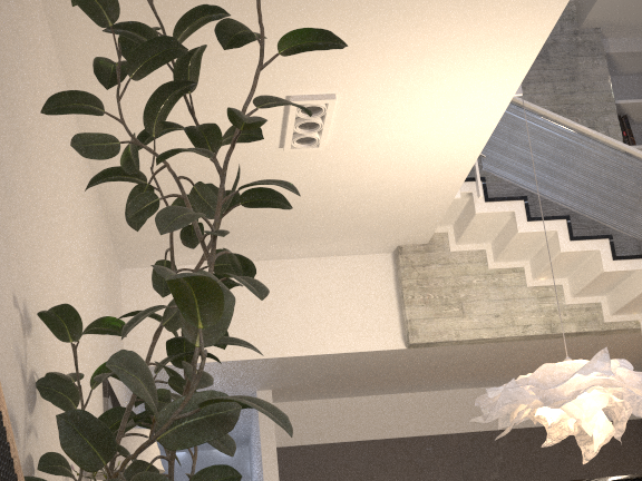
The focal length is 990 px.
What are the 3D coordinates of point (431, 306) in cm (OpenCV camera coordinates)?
(88, 53, 787)

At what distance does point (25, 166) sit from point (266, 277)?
441 centimetres

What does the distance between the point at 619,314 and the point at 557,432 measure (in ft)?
9.34

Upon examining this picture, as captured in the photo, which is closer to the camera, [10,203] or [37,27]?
[10,203]

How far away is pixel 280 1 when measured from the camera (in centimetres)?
467

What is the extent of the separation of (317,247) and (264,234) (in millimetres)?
569

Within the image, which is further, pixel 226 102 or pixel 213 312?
pixel 226 102

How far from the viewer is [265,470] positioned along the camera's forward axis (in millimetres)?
8692

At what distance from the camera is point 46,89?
14.5 ft

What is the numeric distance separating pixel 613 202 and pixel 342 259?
217cm

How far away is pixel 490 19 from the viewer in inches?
197

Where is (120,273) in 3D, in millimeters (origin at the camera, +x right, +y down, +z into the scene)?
(-1610, 266, 7903)

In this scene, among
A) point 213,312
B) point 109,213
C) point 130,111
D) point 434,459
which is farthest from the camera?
point 434,459

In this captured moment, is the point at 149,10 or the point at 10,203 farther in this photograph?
the point at 149,10

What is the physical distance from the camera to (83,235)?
543cm

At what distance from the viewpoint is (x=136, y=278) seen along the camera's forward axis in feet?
25.9

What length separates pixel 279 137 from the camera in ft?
19.6

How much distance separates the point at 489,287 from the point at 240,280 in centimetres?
579

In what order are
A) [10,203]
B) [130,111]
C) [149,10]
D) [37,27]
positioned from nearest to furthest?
[10,203], [37,27], [149,10], [130,111]

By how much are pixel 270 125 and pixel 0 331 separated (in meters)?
3.05

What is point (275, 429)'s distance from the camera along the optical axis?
9.46 meters

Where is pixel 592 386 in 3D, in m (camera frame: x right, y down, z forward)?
(1.36, 0.74, 4.94)

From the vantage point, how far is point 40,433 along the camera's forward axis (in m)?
3.59
